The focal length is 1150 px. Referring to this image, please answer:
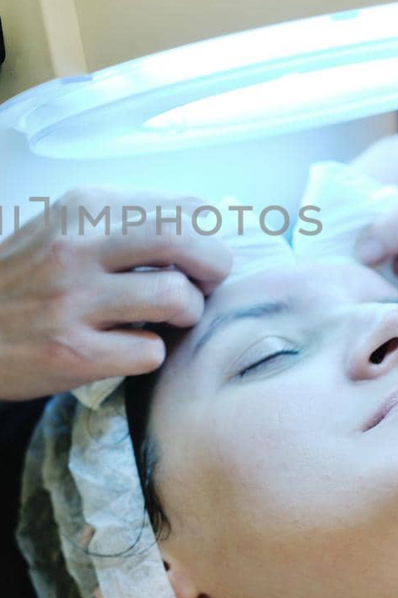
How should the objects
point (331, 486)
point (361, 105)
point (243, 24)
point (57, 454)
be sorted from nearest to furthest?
point (243, 24)
point (361, 105)
point (331, 486)
point (57, 454)

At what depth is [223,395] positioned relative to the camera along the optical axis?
104 centimetres

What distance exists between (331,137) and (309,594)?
59cm

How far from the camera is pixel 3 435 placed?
52.1 inches

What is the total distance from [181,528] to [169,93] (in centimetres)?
57

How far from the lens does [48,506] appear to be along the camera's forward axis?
1.20 meters

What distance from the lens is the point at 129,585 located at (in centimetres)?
106

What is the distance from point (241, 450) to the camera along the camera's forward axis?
3.31 feet

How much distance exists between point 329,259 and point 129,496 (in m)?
0.30

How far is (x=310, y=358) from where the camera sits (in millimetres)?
1037

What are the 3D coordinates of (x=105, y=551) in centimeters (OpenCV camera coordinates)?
(-9, 23, 108)

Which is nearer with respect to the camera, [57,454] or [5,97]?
[5,97]

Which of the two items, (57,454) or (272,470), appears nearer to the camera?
(272,470)

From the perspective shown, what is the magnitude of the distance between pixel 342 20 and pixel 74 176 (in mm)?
698

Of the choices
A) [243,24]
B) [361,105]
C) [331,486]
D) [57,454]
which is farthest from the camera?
[57,454]

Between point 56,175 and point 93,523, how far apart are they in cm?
36

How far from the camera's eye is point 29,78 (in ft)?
1.90

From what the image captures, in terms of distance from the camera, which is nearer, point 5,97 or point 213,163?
point 5,97

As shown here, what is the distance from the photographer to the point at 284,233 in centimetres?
128

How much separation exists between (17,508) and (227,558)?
14.0 inches

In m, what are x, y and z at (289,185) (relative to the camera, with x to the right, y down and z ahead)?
(0.11, -0.13, 1.35)

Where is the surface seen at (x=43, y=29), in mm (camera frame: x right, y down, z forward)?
(-77, -133, 557)

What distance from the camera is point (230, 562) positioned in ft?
3.34
